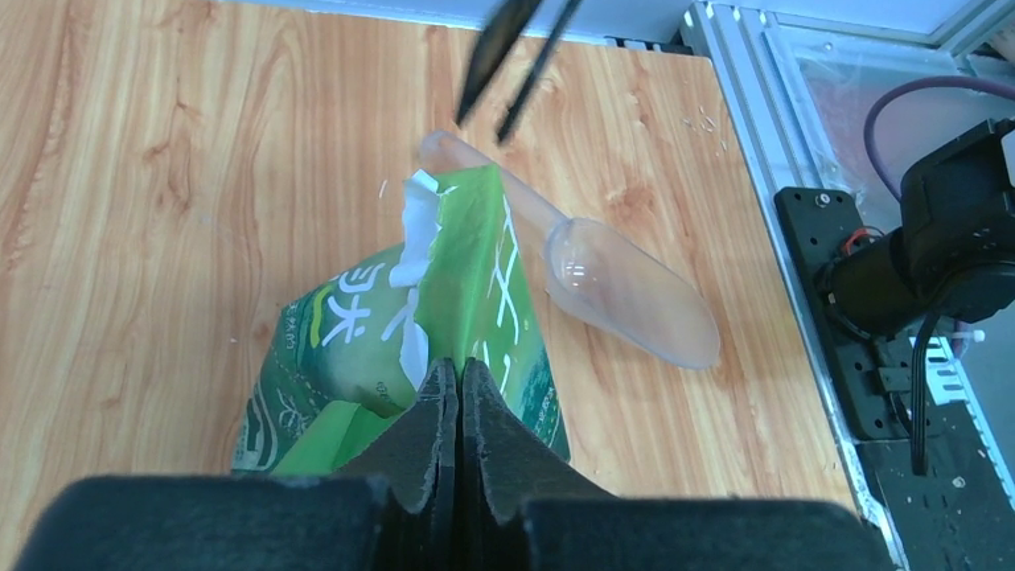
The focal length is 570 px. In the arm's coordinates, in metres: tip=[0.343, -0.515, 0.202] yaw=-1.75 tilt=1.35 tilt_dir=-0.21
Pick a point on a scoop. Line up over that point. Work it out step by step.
Scoop: at (612, 286)
Where the gripper would land: (408, 482)
Error right in the picture ~ 0.131 m
Error up in the picture ~ 0.131 m
Picture right, in the arm's axes = (cos(yaw), sin(yaw)) = (cos(-1.75), sin(-1.75)) = (-0.178, -0.984)
Picture up, in the arm's axes = (-sin(yaw), cos(yaw)) = (0.984, -0.178)
Move = error right * picture right + error up * picture up = 0.131 * (-0.178, -0.984) + 0.131 * (0.984, -0.178) = (0.106, -0.152) m
New position = tip + move = (0.343, -0.515) + (0.106, -0.152) = (0.449, -0.667) m
Length of the move = sqrt(0.106**2 + (-0.152)**2) = 0.185 m
Lined up before moving (within 0.02 m)? 0.185 >= 0.02, so no
